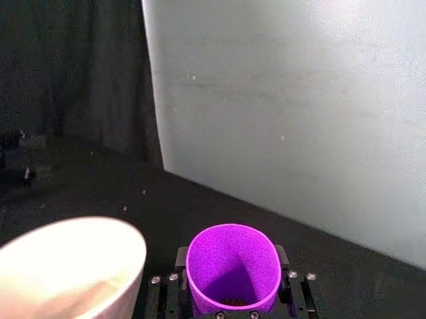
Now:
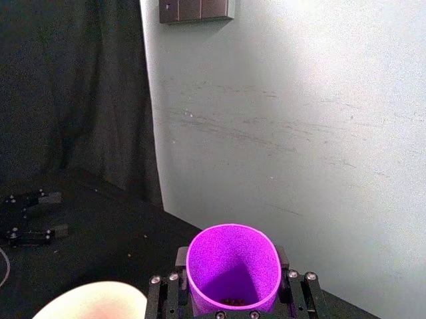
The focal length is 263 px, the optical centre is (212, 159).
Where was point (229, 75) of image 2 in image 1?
[234, 26]
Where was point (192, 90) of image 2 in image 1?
[194, 48]
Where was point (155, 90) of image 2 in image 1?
[154, 53]
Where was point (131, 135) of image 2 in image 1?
[130, 102]
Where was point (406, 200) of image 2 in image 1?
out of view
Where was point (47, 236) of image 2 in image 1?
[26, 176]
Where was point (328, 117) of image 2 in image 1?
[346, 61]
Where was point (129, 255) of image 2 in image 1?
[125, 208]
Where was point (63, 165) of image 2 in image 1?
[58, 133]
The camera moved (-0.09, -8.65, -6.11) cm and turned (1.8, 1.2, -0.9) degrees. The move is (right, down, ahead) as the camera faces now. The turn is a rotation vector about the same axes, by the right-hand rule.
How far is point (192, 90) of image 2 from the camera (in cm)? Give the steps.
Same point in image 1: (194, 48)
Lens distortion: small
Corrected for the turn = (194, 48) rotated by (-1.8, -1.2, 0.9) degrees = (190, 57)
Parallax in y = 57 - 90 = -33 px
Pixels from centre = 57 - 159 = -102 px
Depth = (focal length * move down - pixels from centre * move ahead) / parallax = (263 * (-8.65) - (-102) * (-6.11)) / (-33) = (-2274.95 - 623.22) / (-33) = -2898.17 / (-33) = 87.8 cm
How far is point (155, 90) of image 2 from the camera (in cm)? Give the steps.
Same point in image 1: (154, 53)
Lens distortion: small
Corrected for the turn = (154, 53) rotated by (-1.8, -1.2, 0.9) degrees = (151, 61)
Parallax in y = 61 - 90 = -29 px
Pixels from centre = 61 - 159 = -98 px
Depth = (focal length * move down - pixels from centre * move ahead) / parallax = (263 * (-8.65) - (-98) * (-6.11)) / (-29) = (-2274.95 - 598.78) / (-29) = -2873.73 / (-29) = 99.1 cm
